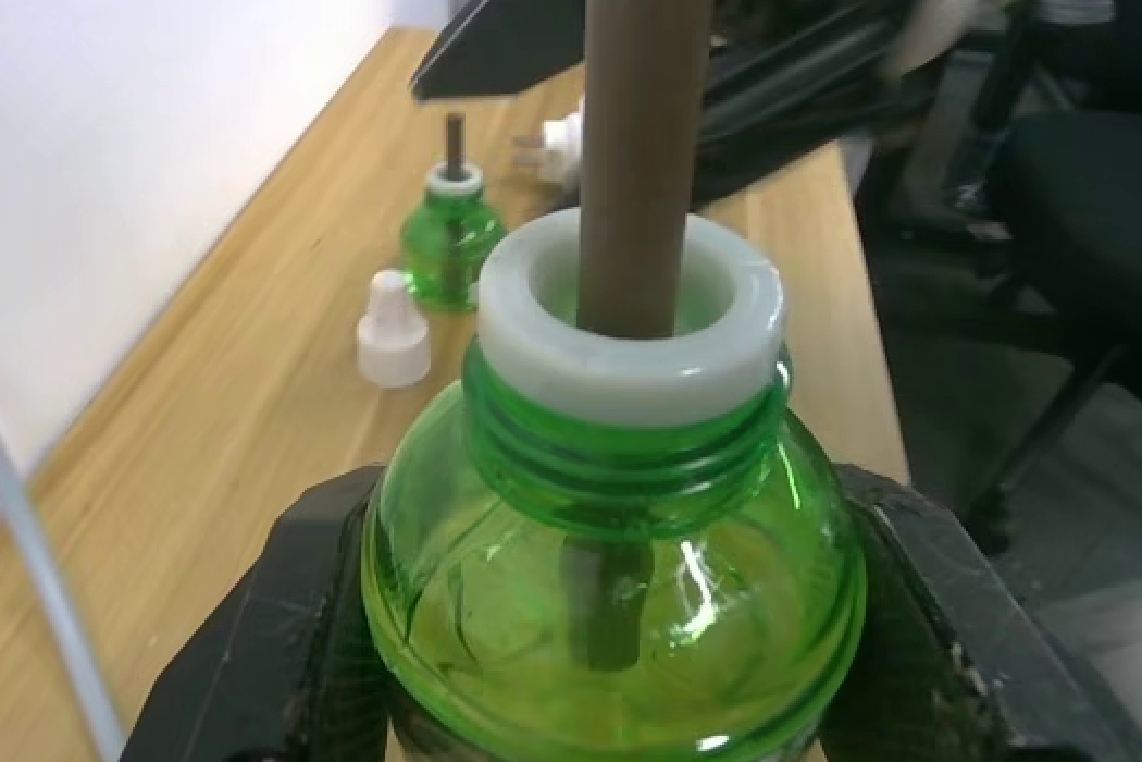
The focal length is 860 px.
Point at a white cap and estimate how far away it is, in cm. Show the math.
Pixel: (394, 327)
Edges: (392, 268), (392, 388)
Size in pixels = 388 - 268 = 120 px
Physical size ~ 4.2 cm
Distance = focal length * physical size / size in pixels = 860 * 4.2 / 120 = 30.1 cm
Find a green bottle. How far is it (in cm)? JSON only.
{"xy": [614, 601], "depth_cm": 6.5}
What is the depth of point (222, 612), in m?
0.07
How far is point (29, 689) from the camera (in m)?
0.22
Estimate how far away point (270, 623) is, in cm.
6.6
